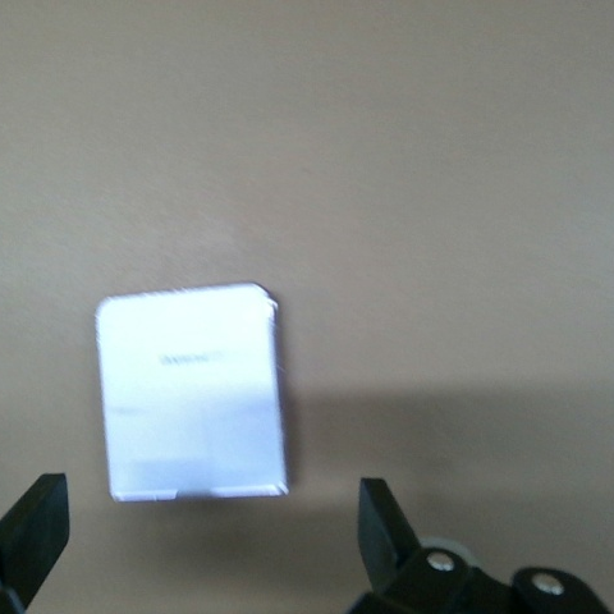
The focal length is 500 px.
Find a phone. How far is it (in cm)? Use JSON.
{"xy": [189, 371], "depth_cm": 20.1}
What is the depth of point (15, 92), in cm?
23.6
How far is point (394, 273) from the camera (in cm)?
21.4
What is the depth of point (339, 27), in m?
0.223
